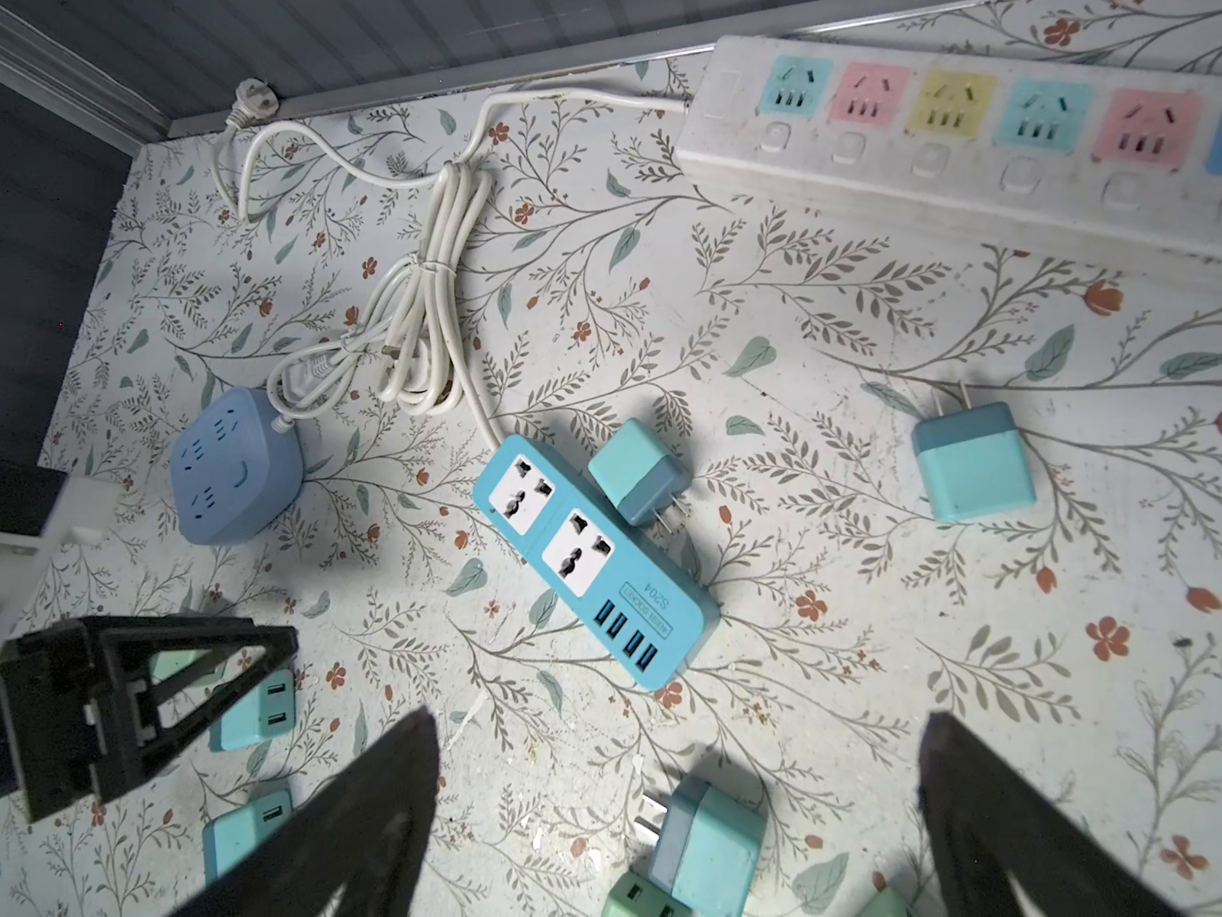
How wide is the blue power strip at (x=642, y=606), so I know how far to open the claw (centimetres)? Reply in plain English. Approximately 5.1cm.
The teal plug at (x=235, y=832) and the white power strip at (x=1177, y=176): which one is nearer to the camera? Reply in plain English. The white power strip.
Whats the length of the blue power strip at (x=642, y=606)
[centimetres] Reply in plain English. Around 15.9cm long.
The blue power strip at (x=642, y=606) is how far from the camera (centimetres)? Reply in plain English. Depth: 26.5cm.
